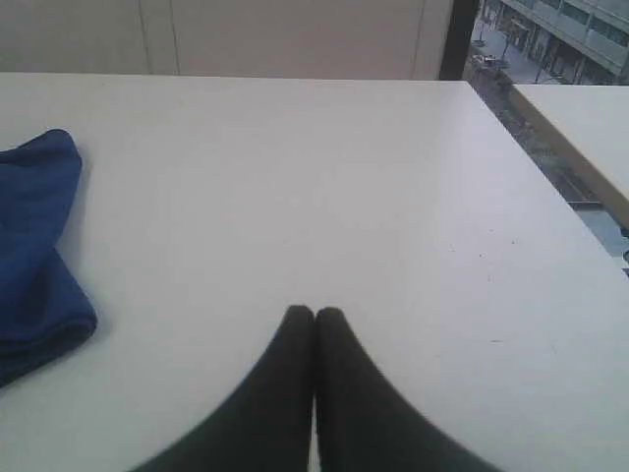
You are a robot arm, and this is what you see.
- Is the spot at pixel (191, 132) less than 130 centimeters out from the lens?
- yep
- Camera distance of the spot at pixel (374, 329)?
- Looks like 32.8 centimeters.
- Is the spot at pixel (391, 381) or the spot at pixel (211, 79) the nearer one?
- The spot at pixel (391, 381).
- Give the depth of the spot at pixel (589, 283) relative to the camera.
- It's 37.4 centimeters away.
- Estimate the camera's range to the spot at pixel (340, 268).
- 37.8 centimeters or so.
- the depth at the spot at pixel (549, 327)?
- Approximately 33.6 centimeters.
